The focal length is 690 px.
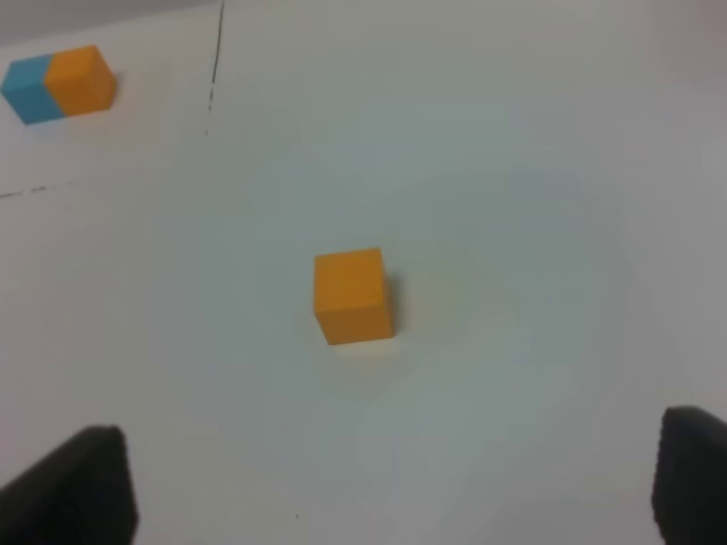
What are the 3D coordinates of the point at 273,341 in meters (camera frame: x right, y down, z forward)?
(-0.049, 0.036, 0.365)

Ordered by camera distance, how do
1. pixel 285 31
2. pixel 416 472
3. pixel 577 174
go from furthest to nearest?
pixel 285 31 > pixel 577 174 > pixel 416 472

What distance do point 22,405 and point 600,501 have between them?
282 millimetres

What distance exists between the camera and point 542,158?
422mm

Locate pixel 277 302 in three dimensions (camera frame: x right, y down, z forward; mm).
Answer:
(-49, 16, 380)

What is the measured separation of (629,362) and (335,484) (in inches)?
5.88

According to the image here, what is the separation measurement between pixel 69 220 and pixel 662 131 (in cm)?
36.9

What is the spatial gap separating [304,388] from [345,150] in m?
0.17

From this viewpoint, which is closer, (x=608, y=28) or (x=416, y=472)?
(x=416, y=472)

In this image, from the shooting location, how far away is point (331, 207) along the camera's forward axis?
1.377 feet

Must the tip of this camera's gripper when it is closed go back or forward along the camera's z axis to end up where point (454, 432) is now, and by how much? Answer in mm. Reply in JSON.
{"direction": "forward", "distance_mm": 200}

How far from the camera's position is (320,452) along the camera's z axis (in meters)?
0.32

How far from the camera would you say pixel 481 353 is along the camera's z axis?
343mm

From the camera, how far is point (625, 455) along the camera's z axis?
0.30 meters

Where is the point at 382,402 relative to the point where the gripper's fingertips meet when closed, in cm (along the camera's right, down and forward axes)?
(0.5, 3.3, 21.5)

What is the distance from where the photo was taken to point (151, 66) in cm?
53.3

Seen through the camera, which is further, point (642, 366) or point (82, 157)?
point (82, 157)

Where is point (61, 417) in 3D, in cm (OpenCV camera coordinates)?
(-15.2, 7.2, 35.0)

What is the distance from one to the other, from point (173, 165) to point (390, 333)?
8.06 inches

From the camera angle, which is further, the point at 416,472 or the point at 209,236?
the point at 209,236

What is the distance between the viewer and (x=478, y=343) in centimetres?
34.7

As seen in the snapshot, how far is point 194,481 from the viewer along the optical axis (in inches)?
12.66

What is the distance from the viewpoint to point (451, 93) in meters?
0.47

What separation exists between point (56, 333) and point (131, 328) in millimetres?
42

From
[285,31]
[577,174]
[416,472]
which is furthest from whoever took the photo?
[285,31]

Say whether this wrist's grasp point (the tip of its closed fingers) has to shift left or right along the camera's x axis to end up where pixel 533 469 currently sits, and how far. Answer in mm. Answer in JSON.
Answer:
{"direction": "right", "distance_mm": 71}

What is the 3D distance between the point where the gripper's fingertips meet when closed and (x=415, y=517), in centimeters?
19.5
